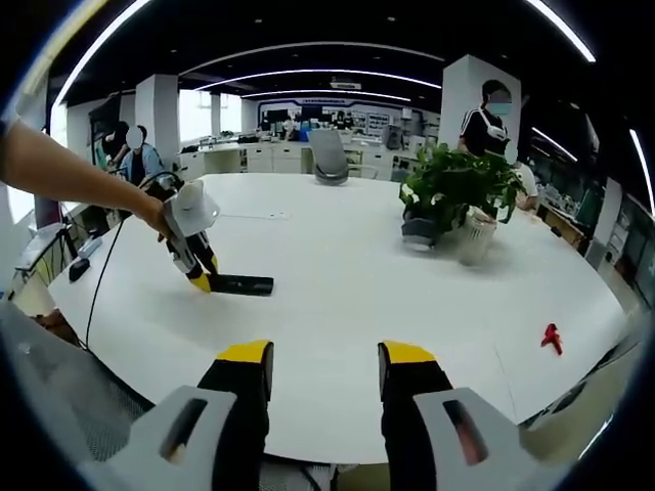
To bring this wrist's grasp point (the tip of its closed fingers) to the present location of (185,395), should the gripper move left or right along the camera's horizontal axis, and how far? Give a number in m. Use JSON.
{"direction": "left", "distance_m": 0.064}

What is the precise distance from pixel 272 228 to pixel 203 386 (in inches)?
21.50

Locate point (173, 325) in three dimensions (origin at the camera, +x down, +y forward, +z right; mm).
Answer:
(136, 283, -260)

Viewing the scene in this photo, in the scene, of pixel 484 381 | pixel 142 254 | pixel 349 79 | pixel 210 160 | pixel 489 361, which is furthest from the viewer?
pixel 349 79

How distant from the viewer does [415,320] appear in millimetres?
335

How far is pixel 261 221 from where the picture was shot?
0.625 m

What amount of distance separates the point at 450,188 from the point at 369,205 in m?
0.338

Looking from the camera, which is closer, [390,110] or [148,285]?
[148,285]

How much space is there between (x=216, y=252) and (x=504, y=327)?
66.2 centimetres

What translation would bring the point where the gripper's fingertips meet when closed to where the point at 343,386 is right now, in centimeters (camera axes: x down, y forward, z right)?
(12.6, 11.0, 1.1)

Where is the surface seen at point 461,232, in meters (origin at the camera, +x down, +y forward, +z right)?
(-0.035, 0.481, 0.348)

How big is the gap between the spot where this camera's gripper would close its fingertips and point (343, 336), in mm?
199

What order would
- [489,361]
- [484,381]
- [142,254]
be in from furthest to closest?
[142,254] > [489,361] > [484,381]

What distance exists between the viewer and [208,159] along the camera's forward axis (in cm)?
278.3

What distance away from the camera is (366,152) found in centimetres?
238.9

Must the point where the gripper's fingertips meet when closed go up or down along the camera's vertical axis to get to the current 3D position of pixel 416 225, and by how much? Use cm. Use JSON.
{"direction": "up", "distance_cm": 10.7}

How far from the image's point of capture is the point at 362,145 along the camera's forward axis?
2.521m

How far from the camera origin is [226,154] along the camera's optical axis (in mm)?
2946

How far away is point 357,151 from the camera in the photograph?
7.865 ft

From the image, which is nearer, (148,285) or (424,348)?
(424,348)

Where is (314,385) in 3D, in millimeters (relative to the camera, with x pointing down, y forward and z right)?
(179, 237, -15)

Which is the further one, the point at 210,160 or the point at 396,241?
the point at 210,160

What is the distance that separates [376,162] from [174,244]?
2504mm

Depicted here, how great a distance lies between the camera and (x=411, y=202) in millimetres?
594

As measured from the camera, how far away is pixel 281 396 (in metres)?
0.219

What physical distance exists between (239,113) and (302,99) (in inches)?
72.65

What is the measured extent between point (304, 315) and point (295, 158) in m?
2.563
